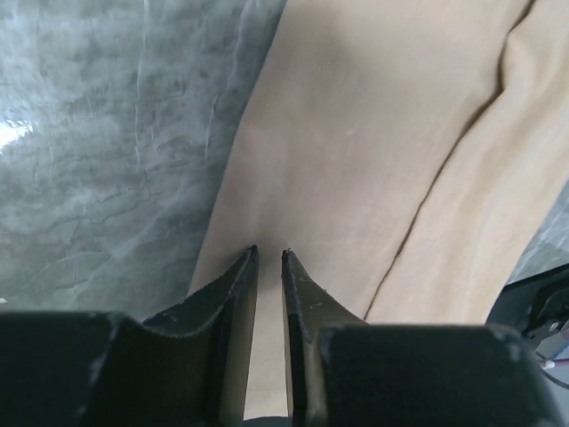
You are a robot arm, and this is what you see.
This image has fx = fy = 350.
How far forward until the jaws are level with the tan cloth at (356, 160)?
about 3.4 cm
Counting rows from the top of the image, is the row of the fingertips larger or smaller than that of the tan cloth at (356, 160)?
larger
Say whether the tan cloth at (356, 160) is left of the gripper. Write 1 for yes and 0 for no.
0
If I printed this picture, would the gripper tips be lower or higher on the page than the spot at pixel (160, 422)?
higher
